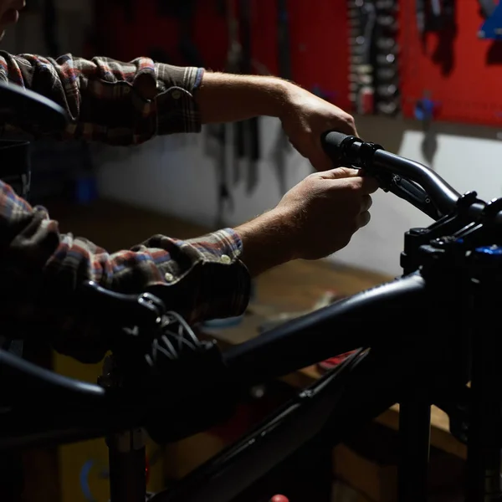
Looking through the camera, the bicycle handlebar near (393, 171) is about 1729 millimeters away.
